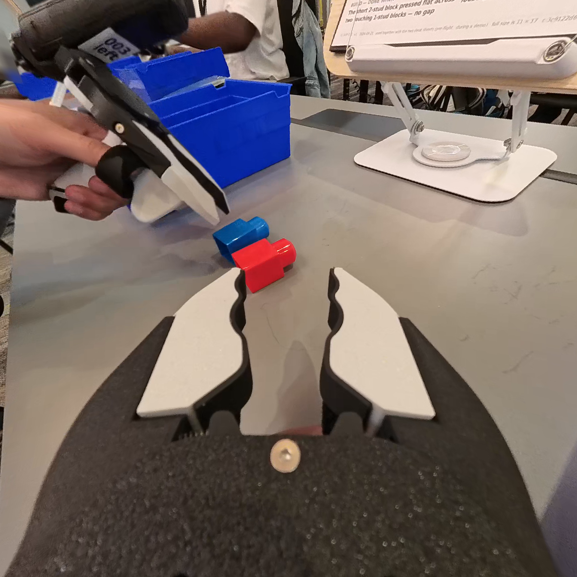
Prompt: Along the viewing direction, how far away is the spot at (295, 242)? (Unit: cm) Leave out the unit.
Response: 28.2

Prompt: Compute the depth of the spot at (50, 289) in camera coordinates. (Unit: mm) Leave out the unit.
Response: 287

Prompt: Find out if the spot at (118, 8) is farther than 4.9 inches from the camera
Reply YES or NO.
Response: YES.

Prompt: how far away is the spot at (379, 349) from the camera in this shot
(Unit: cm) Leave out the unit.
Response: 7.9

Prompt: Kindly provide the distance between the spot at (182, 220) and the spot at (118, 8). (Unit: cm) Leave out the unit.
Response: 21.1

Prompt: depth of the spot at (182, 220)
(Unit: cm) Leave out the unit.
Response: 35.0

